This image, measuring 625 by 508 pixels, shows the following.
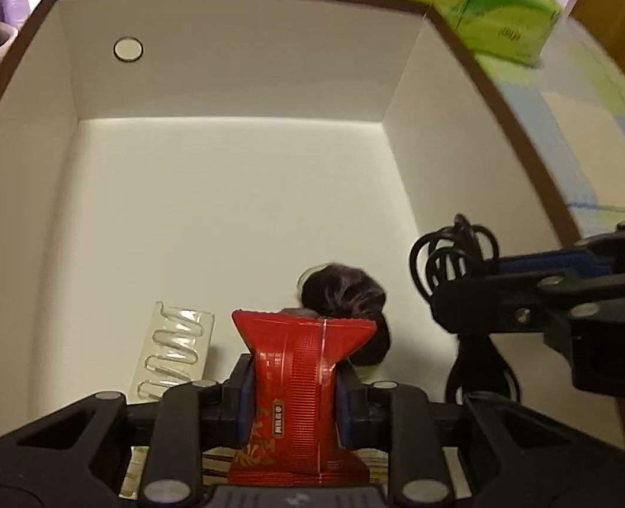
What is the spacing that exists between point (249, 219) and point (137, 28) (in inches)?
5.71

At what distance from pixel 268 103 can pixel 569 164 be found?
31.0cm

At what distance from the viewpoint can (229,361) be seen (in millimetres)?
225

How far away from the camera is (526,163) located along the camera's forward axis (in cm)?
19.3

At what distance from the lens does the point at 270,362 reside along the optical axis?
0.12 metres

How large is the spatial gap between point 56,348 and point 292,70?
233 mm

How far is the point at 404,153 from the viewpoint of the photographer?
0.31 meters

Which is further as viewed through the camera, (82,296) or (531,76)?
(531,76)

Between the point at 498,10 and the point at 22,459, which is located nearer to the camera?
the point at 22,459

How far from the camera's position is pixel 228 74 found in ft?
0.93

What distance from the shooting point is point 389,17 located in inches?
10.27

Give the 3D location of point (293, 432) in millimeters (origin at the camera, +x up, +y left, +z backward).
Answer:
(-49, 5, -114)

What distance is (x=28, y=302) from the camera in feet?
0.63

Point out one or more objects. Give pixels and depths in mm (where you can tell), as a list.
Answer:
- red foil packet (300, 384): 119 mm
- clear plastic blister strip (173, 349)
- cable (460, 260)

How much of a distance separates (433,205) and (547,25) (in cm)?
35.7

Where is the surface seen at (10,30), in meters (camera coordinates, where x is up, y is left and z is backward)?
(0.767, 1.018, -1.098)

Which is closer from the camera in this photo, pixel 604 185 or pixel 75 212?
pixel 75 212

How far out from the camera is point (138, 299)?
0.23 meters
